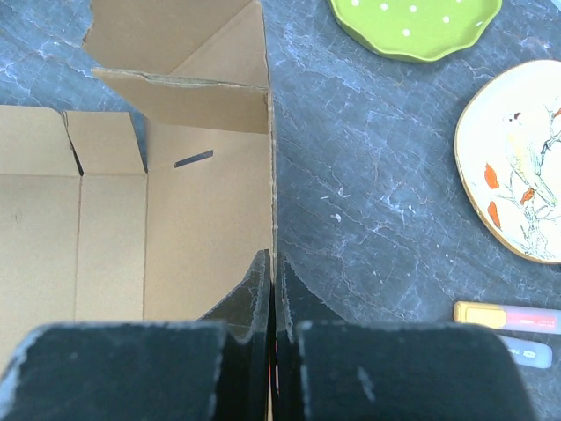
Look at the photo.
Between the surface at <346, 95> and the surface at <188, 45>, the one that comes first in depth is the surface at <188, 45>.
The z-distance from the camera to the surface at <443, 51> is 33.7 centimeters.
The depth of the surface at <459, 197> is 34.9 centimeters.
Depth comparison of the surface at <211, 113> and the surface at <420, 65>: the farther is the surface at <420, 65>.
